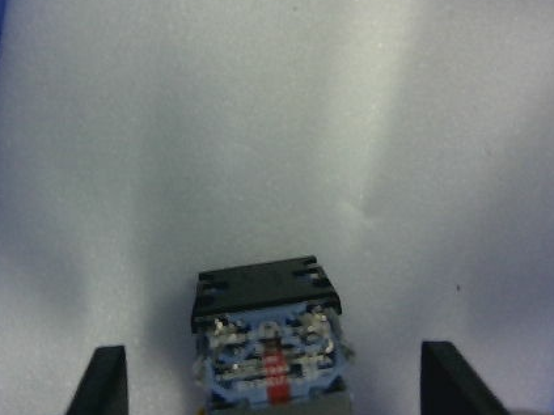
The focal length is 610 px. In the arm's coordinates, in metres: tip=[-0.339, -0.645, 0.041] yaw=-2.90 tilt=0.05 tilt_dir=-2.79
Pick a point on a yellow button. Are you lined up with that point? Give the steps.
Yellow button: at (270, 384)
Spot straight below the gripper: (271, 368)
Offset right in the picture ≈ -0.002 m
Offset up in the picture ≈ 0.007 m, after correcting for the viewing angle (in raw pixels, the point is below the landing spot)
Picture right, in the arm's axes = (cos(yaw), sin(yaw)) = (cos(-2.90), sin(-2.90)) = (-0.971, -0.239)
Picture up, in the arm's axes = (-sin(yaw), cos(yaw)) = (0.239, -0.971)
Move = offset right * picture right + offset up * picture up = -0.002 * (-0.971, -0.239) + 0.007 * (0.239, -0.971) = (0.004, -0.006) m
Goal = tip + move = (-0.339, -0.645) + (0.004, -0.006) = (-0.335, -0.651) m
Distance to move = sqrt(0.004^2 + (-0.006)^2) = 0.007 m
Lined up (within 0.02 m)? 0.007 < 0.02, so yes
